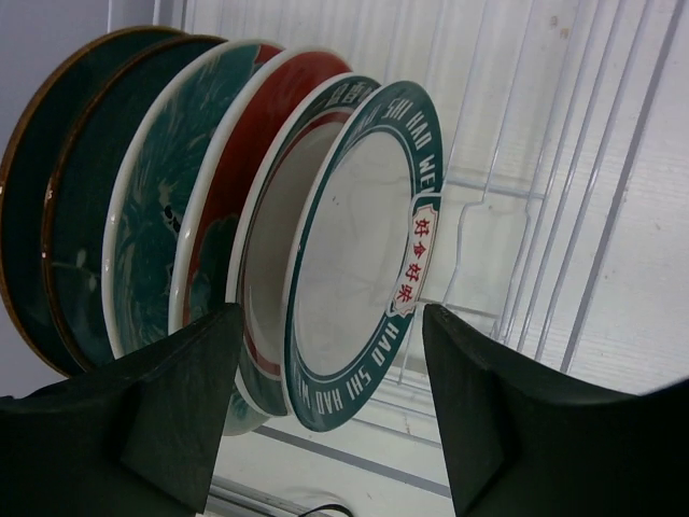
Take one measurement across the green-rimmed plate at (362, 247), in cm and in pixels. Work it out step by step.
True size ≈ 18.2 cm
Edges: (312, 428), (408, 82)
Size in the image = √((408 - 312)² + (428 - 82)²) = 359 px
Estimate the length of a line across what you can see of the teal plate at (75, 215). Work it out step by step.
True size ≈ 13.5 cm
Edges: (59, 332), (160, 43)
Size in the image = √((160 - 59)² + (332 - 43)²) = 306 px
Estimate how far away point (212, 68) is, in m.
0.179
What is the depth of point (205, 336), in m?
0.112
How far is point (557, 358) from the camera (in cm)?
33.6
